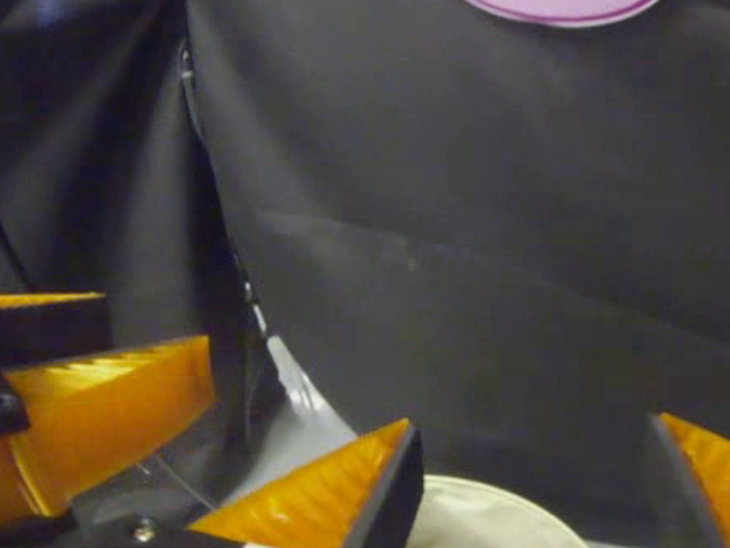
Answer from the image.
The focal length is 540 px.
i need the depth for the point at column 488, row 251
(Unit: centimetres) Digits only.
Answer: 54.5
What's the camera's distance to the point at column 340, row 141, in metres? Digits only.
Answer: 0.585
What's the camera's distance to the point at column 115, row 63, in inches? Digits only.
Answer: 22.6
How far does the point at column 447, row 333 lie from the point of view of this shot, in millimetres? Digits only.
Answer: 658
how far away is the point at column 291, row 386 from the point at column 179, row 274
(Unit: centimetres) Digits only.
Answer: 45.6
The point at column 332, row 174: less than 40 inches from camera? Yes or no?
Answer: yes
